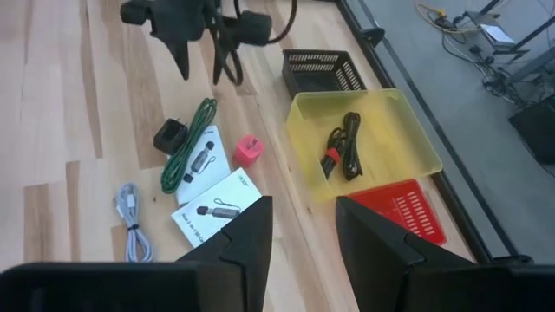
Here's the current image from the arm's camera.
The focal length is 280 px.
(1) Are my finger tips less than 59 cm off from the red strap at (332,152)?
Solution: yep
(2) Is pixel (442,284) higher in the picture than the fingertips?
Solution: nope
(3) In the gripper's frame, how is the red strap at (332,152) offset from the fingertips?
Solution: right by 8.2 cm, down by 10.7 cm, forward by 36.1 cm
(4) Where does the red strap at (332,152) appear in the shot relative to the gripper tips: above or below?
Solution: above
